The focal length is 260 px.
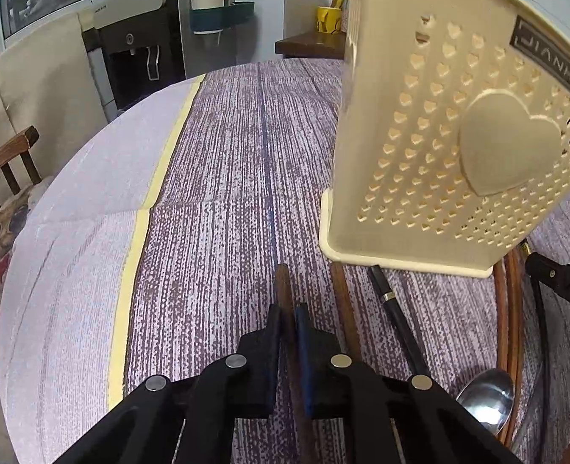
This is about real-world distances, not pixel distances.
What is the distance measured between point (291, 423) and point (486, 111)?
150 millimetres

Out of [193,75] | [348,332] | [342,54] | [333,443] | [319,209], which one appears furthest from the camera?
[193,75]

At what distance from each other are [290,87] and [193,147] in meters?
0.172

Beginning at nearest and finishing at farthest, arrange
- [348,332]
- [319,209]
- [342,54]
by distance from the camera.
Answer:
[348,332] < [319,209] < [342,54]

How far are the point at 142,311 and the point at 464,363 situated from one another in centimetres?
18.8

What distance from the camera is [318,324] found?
0.417ft

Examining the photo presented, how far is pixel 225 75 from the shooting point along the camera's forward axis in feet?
1.126

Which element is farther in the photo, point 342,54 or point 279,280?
point 342,54

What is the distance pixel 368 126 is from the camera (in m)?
0.082

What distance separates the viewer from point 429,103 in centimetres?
6.9

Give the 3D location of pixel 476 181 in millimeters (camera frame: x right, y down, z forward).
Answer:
(81, -23, 87)

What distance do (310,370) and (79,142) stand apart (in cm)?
90.2

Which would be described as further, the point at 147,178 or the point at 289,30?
the point at 289,30

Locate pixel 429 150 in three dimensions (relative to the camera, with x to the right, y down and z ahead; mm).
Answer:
(53, -31, 82)

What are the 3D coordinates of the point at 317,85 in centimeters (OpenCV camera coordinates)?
(4.5, -20.5, 31.9)

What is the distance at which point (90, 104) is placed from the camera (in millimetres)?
573

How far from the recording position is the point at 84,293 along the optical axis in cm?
12.9

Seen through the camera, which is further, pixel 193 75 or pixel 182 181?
pixel 193 75

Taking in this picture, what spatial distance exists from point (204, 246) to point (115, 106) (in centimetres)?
84.2

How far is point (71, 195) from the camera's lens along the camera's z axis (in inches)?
7.23

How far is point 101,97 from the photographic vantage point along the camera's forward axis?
1.978ft

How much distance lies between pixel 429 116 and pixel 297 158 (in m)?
0.143

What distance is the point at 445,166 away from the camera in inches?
3.40
